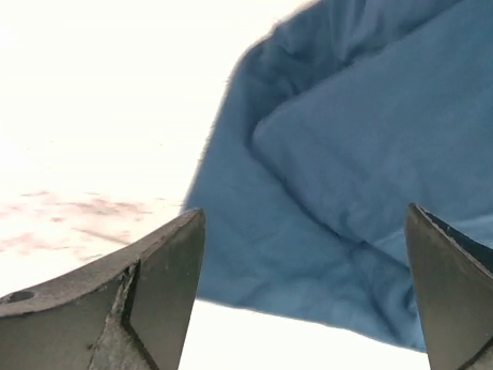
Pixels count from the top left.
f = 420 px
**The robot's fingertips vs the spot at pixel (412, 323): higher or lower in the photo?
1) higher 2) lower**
1

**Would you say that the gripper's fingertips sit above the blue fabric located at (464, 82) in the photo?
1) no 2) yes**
1

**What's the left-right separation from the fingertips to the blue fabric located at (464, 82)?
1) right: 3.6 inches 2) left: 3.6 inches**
1

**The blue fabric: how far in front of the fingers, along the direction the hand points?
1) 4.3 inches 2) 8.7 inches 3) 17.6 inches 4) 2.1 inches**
1

